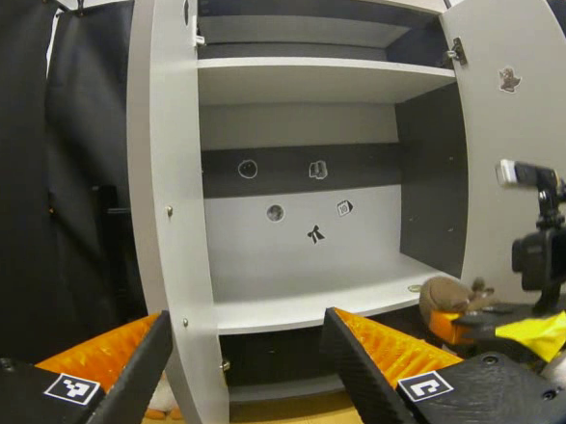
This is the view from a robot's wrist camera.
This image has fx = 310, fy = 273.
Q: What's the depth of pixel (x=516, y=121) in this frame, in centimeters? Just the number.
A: 34
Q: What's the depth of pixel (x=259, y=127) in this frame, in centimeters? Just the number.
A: 65
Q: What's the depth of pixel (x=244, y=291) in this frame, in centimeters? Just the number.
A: 60
